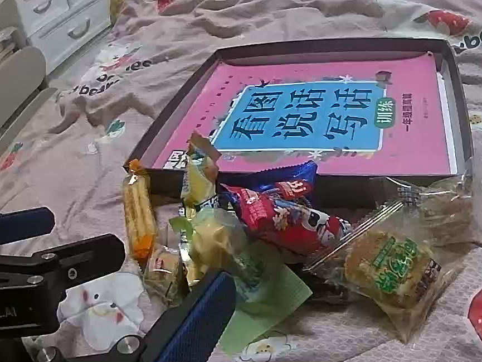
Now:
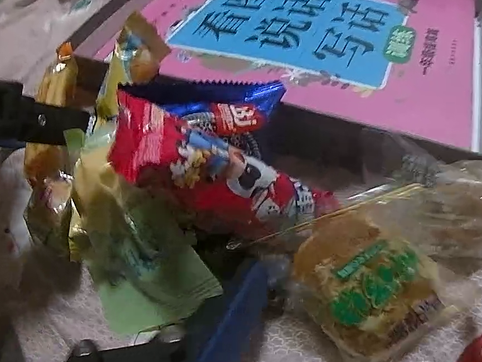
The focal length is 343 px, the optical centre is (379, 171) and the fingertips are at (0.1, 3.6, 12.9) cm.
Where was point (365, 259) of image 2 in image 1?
[386, 251]
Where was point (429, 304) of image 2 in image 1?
[432, 266]
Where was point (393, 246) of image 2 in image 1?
[399, 240]
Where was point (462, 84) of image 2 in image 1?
[437, 130]
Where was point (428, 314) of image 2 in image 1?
[434, 274]
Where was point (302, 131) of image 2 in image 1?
[327, 191]
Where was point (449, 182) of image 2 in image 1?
[429, 196]
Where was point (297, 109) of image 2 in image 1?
[326, 176]
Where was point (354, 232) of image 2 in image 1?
[374, 239]
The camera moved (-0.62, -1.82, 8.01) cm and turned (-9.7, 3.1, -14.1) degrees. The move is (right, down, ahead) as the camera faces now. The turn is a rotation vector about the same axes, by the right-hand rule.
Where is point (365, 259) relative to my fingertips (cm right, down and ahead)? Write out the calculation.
Same point in image 1: (386, 251)
Lens distortion: small
Corrected for the turn = (386, 251) rotated by (9.7, -3.1, 14.1) degrees = (355, 189)
Disparity in y = 189 - 259 = -70 px
Pixels from centre = 189 - 171 = 18 px
Depth = (focal length * move down - pixels from centre * move ahead) / disparity = (343 * (-1.82) - 18 * 8.01) / (-70) = (-624.26 - 144.18) / (-70) = -768.44 / (-70) = 11.0 cm
Right of the camera = (x - centre x) * depth / focal length = (365 - 379) * 11.0 / 343 = -0.4 cm
Down from the camera = (y - centre y) * depth / focal length = (259 - 171) * 11.0 / 343 = 2.8 cm
From the fingertips = (right, down, depth) - fingertips = (-0.4, 2.8, 11.0) - (0.1, 3.6, 12.9) = (-0.5, -0.8, -1.9) cm
If I closed now, would that point be between the fingertips? maybe
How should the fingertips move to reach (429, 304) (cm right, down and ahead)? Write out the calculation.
Same point in image 1: (432, 266)
Lens distortion: small
Corrected for the turn = (432, 266) rotated by (9.7, -3.1, 14.1) degrees = (395, 213)
Disparity in y = 213 - 304 = -91 px
Pixels from centre = 213 - 171 = 42 px
Depth = (focal length * move down - pixels from centre * move ahead) / disparity = (343 * (-1.82) - 42 * 8.01) / (-91) = (-624.26 - 336.42) / (-91) = -960.68 / (-91) = 10.6 cm
Right of the camera ≈ 1.7 cm
Down from the camera ≈ 4.3 cm
From the fingertips = (right, down, depth) - fingertips = (1.7, 4.3, 10.6) - (0.1, 3.6, 12.9) = (1.6, 0.7, -2.3) cm
If I closed now, would that point be between the fingertips? maybe
